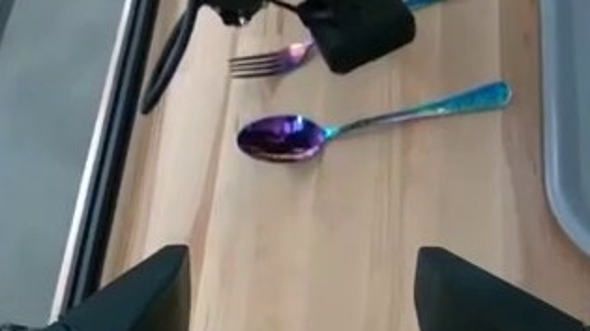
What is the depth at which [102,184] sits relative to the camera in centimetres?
53.1

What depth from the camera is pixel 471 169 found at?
0.435m

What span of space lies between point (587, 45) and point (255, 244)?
277 millimetres

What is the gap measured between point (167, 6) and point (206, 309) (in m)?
0.307

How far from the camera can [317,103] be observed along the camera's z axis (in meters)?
0.498

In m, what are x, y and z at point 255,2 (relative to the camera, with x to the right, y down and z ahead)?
(-0.023, -0.091, 0.341)

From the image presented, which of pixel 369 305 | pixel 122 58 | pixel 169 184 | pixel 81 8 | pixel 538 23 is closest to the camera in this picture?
pixel 369 305

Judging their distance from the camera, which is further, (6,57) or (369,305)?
(6,57)

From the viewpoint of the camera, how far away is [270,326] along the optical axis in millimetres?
439

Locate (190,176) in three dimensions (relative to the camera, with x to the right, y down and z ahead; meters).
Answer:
(-0.090, 0.010, 0.512)

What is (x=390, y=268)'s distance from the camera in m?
0.427

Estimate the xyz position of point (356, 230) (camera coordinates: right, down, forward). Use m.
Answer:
(0.044, 0.048, 0.445)

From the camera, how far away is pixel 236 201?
0.488 m

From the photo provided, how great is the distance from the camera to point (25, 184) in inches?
68.16

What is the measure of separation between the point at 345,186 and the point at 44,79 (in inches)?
65.35

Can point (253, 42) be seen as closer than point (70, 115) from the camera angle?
Yes

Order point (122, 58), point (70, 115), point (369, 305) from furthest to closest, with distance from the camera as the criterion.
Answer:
point (70, 115)
point (122, 58)
point (369, 305)

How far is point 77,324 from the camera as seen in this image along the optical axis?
0.072m

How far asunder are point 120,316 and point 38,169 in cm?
181.7

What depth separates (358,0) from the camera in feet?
1.383

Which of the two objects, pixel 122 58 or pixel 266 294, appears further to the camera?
pixel 122 58

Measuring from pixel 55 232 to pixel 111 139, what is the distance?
3.955 feet

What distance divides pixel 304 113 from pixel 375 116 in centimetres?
6.0
